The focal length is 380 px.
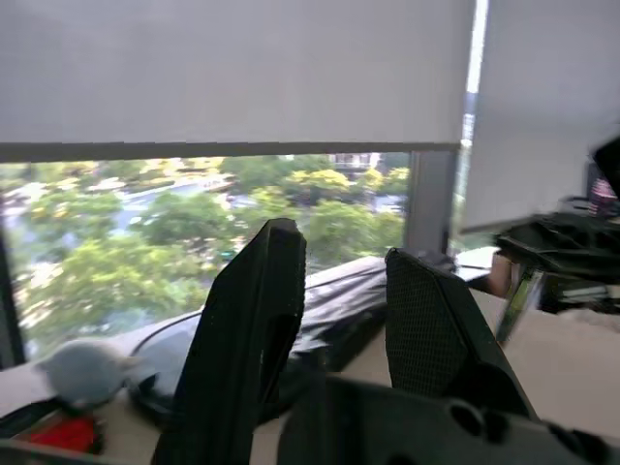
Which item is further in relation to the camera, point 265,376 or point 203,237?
point 203,237

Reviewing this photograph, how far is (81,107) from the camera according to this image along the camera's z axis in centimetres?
47.2

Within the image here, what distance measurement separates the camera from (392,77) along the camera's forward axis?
815 mm

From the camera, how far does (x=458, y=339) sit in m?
0.068

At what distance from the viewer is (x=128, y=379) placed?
0.437 meters

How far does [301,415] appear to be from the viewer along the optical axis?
0.062 m

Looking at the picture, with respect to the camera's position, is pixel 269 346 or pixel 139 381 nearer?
pixel 269 346

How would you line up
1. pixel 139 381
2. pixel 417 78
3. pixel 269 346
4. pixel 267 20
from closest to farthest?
pixel 269 346, pixel 139 381, pixel 267 20, pixel 417 78

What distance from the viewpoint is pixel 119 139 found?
0.507m

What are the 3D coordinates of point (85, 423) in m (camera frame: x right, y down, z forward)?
(-0.224, 0.191, 0.376)

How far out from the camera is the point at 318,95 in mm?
703

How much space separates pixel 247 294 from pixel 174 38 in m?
0.560

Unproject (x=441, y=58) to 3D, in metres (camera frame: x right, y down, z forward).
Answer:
(0.308, -0.410, 0.890)

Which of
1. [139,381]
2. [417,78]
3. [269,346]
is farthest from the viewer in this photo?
[417,78]

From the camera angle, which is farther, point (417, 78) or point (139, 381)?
point (417, 78)

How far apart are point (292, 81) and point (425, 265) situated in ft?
2.088

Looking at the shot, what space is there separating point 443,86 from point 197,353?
98.8 centimetres

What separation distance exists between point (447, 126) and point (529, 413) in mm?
986

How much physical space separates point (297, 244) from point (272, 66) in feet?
2.018

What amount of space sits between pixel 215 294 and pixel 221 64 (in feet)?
1.887

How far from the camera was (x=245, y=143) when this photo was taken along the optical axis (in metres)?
0.627

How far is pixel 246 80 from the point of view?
23.81 inches

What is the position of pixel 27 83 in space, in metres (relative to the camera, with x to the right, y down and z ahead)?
(-0.326, -0.173, 0.435)
